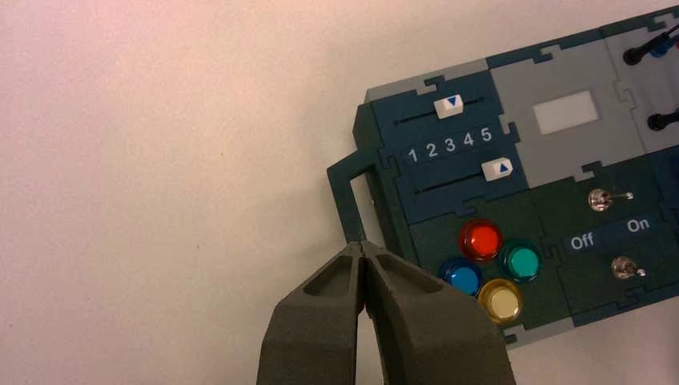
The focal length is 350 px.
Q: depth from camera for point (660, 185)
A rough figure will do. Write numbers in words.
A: Eleven inches
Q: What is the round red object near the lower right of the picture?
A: Button
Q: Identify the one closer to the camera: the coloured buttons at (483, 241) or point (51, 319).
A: The coloured buttons at (483, 241)
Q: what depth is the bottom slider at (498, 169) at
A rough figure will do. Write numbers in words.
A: Ten inches
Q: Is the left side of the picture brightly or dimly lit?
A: Brightly lit
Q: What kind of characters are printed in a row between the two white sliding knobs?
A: Numbers
